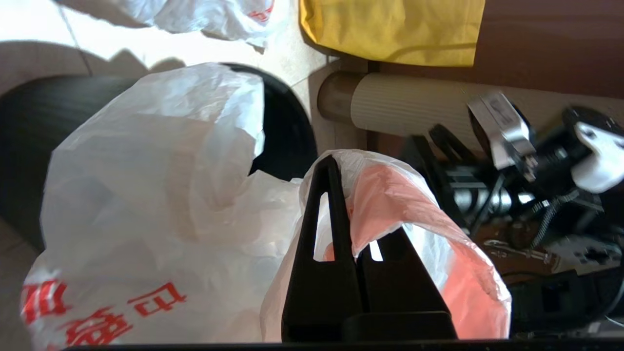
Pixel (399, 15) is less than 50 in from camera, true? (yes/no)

yes

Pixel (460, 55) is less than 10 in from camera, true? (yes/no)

no

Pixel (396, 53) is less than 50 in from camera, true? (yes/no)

yes

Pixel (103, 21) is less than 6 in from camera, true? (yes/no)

no

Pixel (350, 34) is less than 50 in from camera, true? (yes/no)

yes

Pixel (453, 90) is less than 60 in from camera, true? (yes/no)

yes

